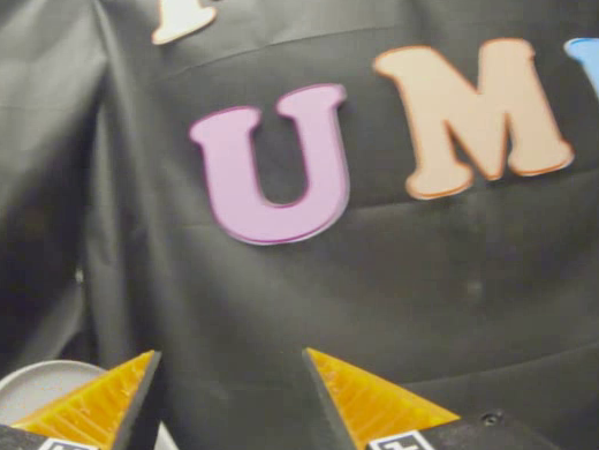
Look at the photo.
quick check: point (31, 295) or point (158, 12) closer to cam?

point (31, 295)

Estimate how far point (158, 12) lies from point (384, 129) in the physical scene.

0.647 metres

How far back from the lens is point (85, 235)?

0.636 metres

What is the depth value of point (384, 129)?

0.624 metres

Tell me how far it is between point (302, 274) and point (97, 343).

0.411 metres

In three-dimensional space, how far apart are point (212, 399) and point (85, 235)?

0.437 metres

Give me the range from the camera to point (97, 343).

0.591 metres

